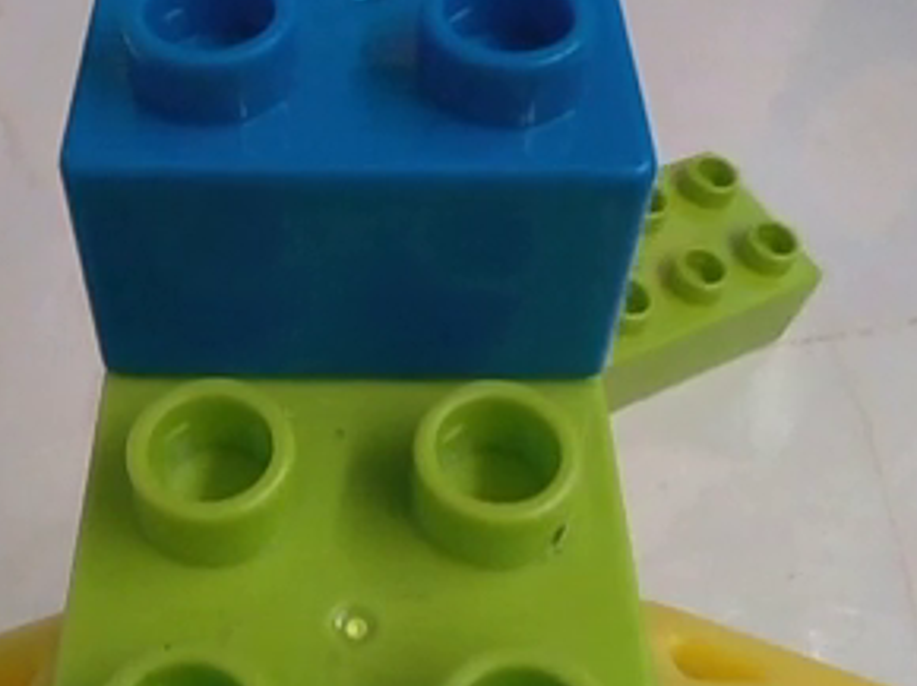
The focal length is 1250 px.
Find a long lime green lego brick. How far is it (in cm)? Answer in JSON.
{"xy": [352, 595], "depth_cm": 6.6}
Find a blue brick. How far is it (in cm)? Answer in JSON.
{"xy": [358, 137], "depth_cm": 6.5}
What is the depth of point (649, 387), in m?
0.209
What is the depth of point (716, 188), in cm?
21.5
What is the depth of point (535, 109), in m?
0.065
